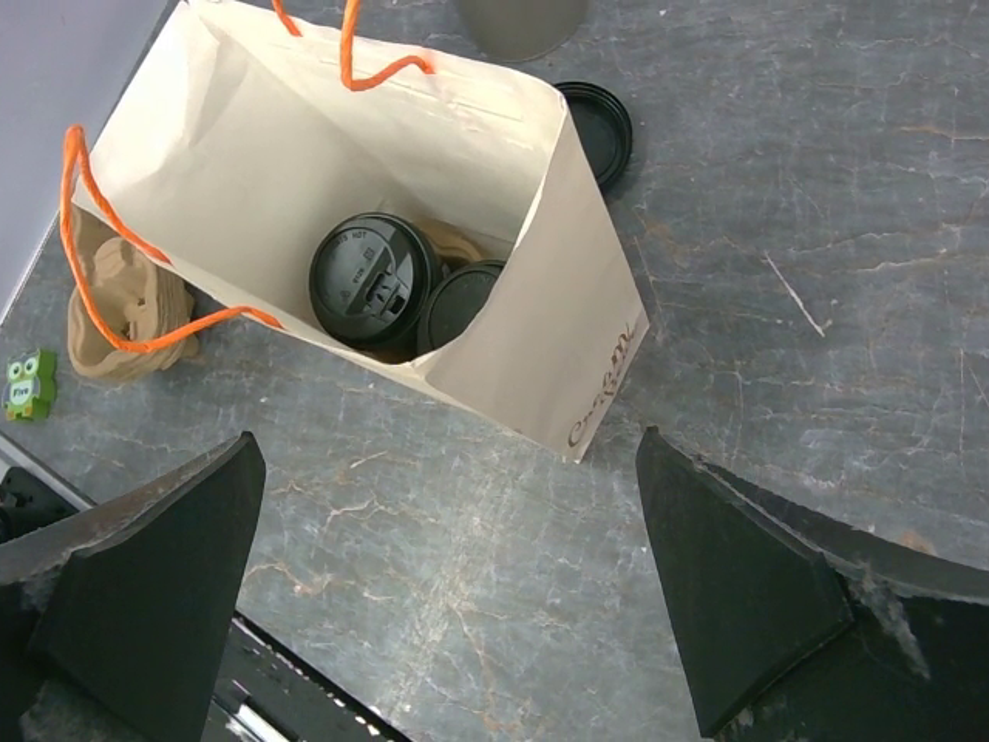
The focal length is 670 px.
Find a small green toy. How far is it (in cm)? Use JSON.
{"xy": [28, 390], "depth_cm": 67.0}
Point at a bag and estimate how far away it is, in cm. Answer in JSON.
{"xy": [255, 146], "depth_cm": 38.0}
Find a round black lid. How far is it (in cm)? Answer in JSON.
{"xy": [374, 274], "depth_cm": 42.3}
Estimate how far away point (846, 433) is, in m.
0.412
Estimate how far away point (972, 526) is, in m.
0.379
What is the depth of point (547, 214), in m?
0.246
